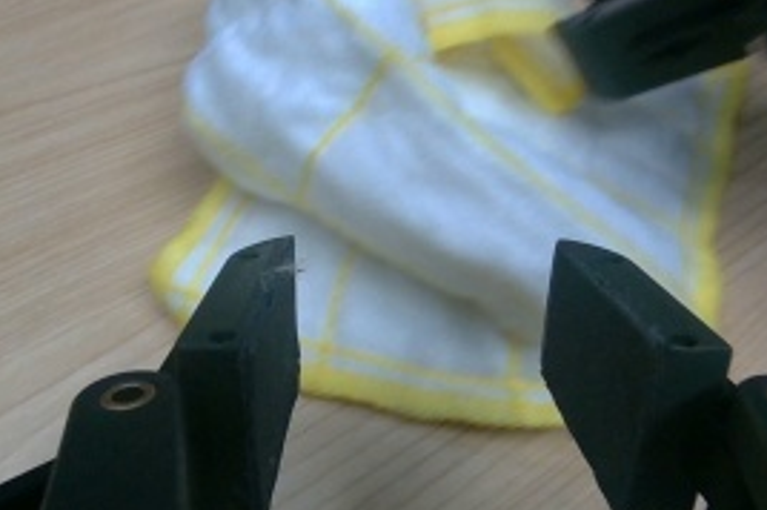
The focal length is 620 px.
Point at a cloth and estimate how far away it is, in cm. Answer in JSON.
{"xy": [404, 141], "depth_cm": 13.4}
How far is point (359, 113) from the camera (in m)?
0.14
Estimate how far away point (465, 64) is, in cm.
16.7
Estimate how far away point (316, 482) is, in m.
0.14
